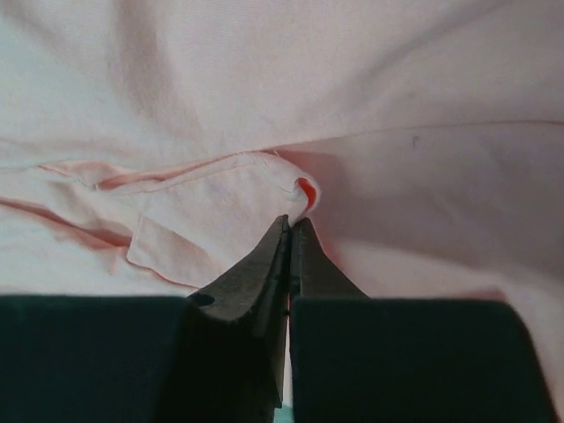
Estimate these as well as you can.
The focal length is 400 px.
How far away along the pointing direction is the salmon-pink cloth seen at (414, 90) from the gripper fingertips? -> about 13 mm
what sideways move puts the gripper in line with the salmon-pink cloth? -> 37 mm right
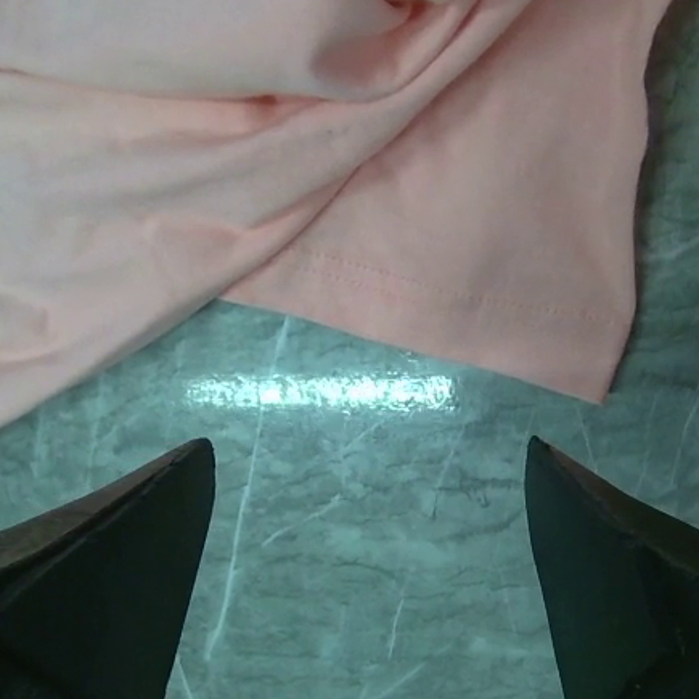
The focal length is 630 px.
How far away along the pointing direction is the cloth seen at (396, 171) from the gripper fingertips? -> about 104 mm
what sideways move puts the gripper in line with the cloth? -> 7 mm right
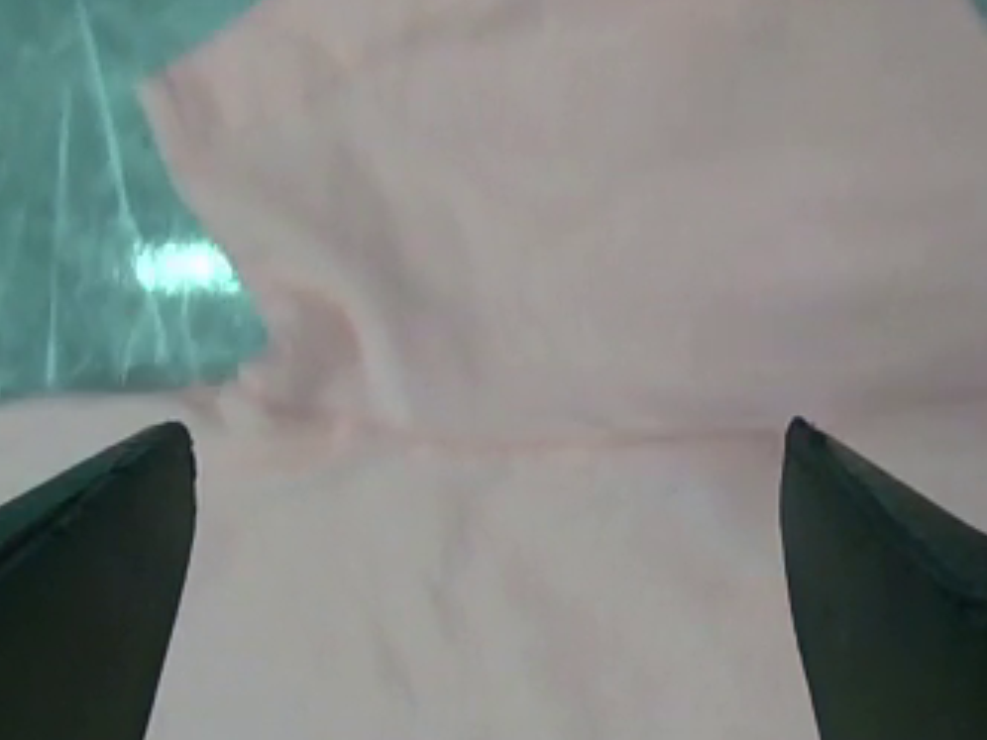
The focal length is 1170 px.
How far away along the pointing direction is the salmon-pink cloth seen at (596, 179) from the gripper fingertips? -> about 120 mm
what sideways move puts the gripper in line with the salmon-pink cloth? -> 22 mm right
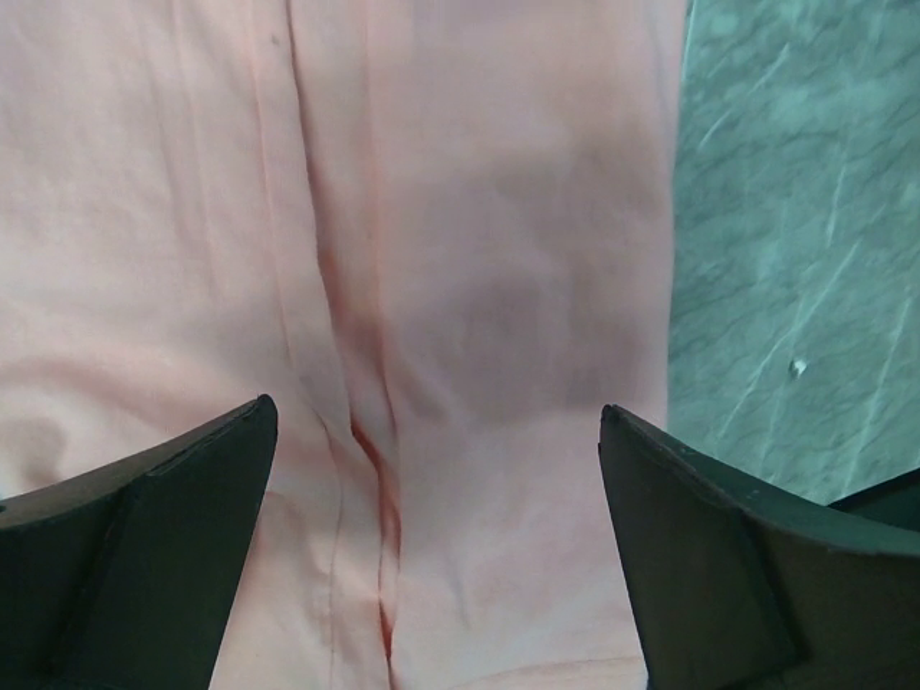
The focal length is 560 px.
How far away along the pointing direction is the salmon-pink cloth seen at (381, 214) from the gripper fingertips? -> about 62 mm
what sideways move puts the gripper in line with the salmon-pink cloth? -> 19 mm left
